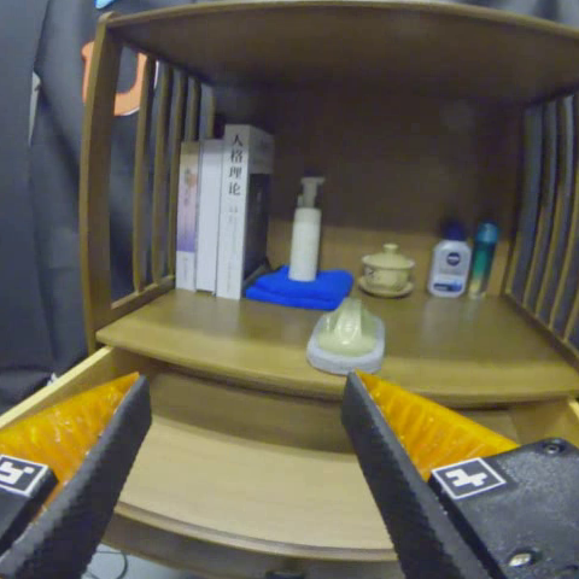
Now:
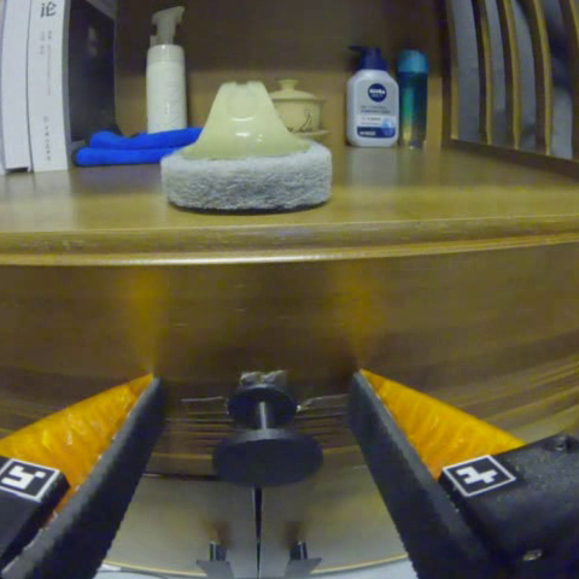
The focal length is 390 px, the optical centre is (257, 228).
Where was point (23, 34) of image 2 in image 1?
[215, 201]
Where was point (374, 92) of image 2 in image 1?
[451, 258]
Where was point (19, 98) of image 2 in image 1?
[212, 247]
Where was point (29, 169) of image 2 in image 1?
[212, 293]
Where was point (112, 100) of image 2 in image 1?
[266, 239]
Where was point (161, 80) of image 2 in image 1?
[302, 237]
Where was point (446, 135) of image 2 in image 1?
[502, 288]
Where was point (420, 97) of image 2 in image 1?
[488, 258]
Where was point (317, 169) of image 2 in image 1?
[371, 361]
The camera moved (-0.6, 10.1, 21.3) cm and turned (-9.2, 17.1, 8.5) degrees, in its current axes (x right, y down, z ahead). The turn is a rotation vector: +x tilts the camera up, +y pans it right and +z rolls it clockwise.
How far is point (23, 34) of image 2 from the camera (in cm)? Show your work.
Match in image 1: (215, 201)
Lens distortion: too large to triangulate
Depth ≈ 26.0 cm
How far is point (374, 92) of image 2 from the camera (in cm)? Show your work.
Match in image 1: (451, 258)
Lens distortion: too large to triangulate
Depth ≈ 40.5 cm
